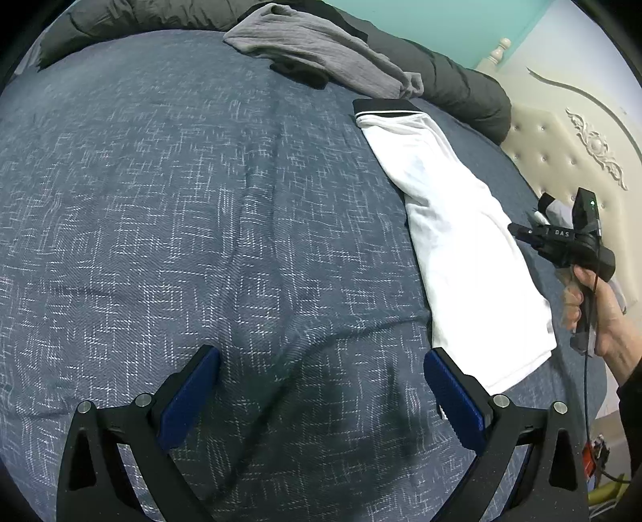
**How far off is the dark quilt @ x=462, y=80 from whoever took this picture?
a. 239 inches
b. 50 inches
c. 23 inches
d. 109 inches**
c

**What's the range from the camera to the surface at x=471, y=350?
a. 7 inches
b. 3 inches
c. 13 inches
d. 25 inches**
a

**closer one? the blue bedspread @ x=201, y=201 / the surface at x=516, y=398
a. the blue bedspread @ x=201, y=201
b. the surface at x=516, y=398**
a

**Between the surface at x=352, y=165 and the surface at x=369, y=339, which is nearer the lens?
a. the surface at x=369, y=339
b. the surface at x=352, y=165**
a

**is the surface at x=349, y=408 further away than 2.7 inches from cam
a. No
b. Yes**
b

**Does the surface at x=282, y=214 fall at a range of less than 20 inches from the camera?
a. Yes
b. No**
a

